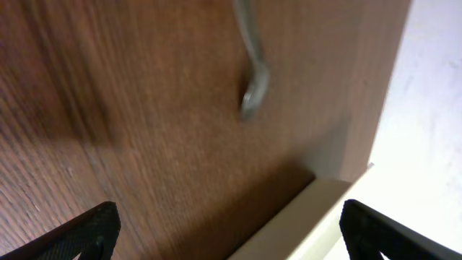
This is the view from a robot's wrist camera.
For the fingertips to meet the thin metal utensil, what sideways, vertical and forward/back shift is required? Right: 1.7 centimeters, up: 3.1 centimeters and forward: 7.2 centimeters
